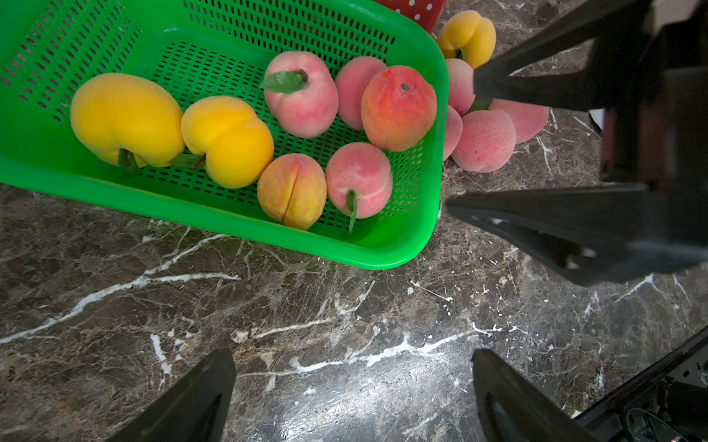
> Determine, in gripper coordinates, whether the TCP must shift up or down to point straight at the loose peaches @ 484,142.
Up
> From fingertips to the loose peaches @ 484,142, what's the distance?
Approximately 30.9 cm
